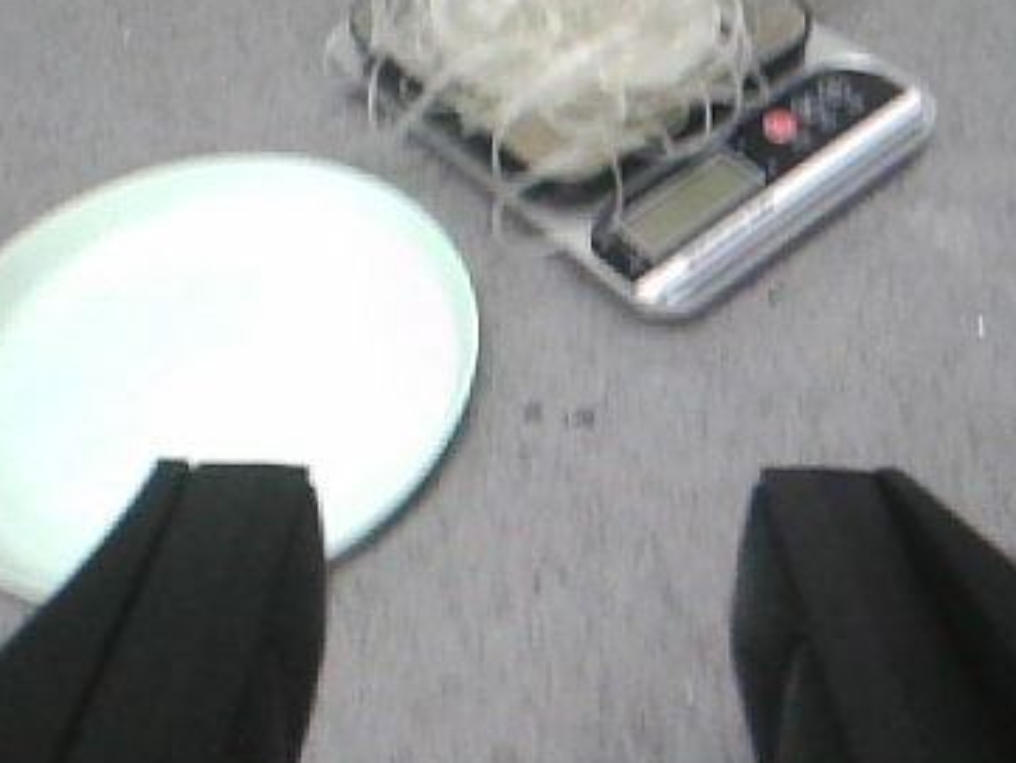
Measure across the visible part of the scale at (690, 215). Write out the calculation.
Actual size: about 15.5 cm
Opposite edges: (530, 221), (929, 93)
Size in pixels = sqrt((929 - 530)^2 + (221 - 93)^2) = 419 px
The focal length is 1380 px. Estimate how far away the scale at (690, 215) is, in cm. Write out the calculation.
Depth = focal length * actual size / size in pixels = 1380 * 15.5 / 419 = 51.1 cm
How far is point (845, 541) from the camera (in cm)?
10.2
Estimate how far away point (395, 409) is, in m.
0.443
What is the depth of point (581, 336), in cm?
46.7
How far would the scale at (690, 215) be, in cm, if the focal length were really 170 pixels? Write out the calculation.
Depth = focal length * actual size / size in pixels = 170 * 15.5 / 419 = 6.3 cm
